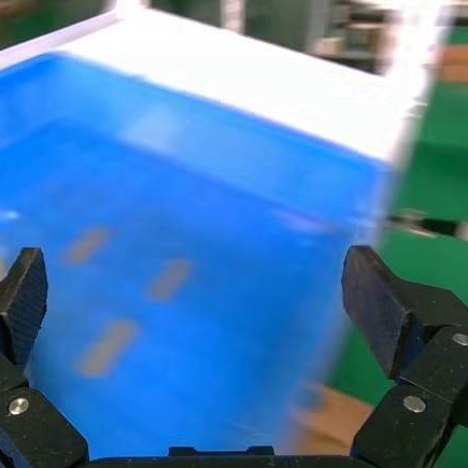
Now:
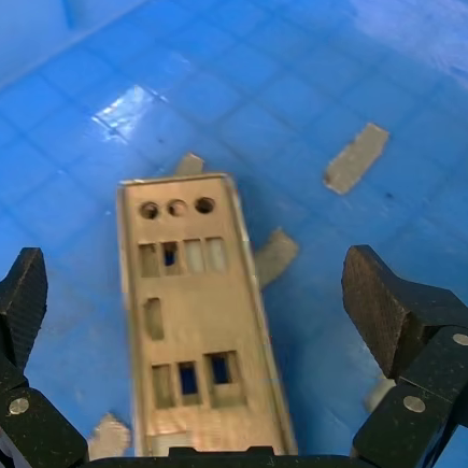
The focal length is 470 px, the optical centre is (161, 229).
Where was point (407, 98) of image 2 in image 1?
[124, 214]
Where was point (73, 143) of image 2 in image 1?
out of view
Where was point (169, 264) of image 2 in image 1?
out of view
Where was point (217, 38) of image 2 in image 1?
[16, 192]
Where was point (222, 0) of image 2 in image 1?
[21, 170]
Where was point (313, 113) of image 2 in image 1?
[69, 227]
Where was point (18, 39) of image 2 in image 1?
out of view
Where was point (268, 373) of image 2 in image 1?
hidden
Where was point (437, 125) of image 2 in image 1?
[138, 226]
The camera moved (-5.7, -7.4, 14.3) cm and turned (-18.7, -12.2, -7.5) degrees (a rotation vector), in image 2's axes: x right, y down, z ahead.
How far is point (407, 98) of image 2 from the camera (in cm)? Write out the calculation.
Same point in image 1: (124, 214)
Lens distortion: small
Without the rotation = (124, 214) rotated by (18.7, 12.2, 7.5) degrees = (239, 54)
Disparity in x = 239 - 407 = -168 px
Pixels from centre = 239 - 161 = 78 px
Depth = (focal length * move right - pixels from centre * move ahead) / disparity = (470 * (-5.7) - 78 * 14.3) / (-168) = (-2679 - 1115.4) / (-168) = -3794.4 / (-168) = 22.6 cm
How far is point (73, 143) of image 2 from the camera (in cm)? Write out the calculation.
Same point in image 1: out of view, so can't triangulate
Estimated depth: about 21.8 cm
